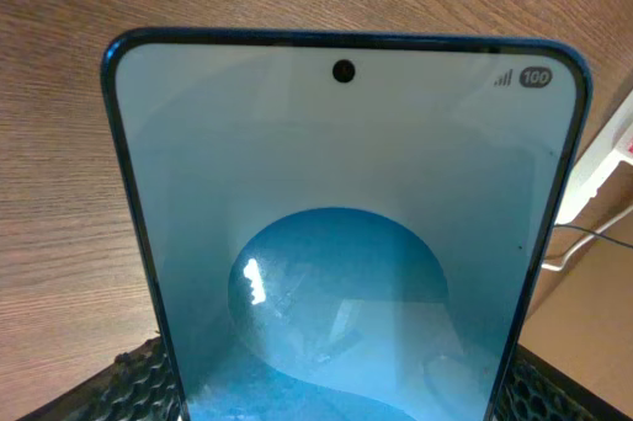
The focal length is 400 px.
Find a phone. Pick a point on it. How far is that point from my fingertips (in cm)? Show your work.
Where the fingertips would meet: at (342, 364), depth ≈ 9.5 cm
Phone: at (346, 160), depth ≈ 6.0 cm
Ahead = object depth − fingertip depth = 6.0 − 9.5 = -3.5 cm
Right of the fingertips ≈ 0.1 cm
Down from the fingertips ≈ -4.3 cm
Distance = √(ahead² + right² + down²) = √((-3.5)² + 0.1² + (-4.3)²) = 5.5 cm
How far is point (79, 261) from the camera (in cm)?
18.8
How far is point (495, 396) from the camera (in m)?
0.084
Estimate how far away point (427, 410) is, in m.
0.085
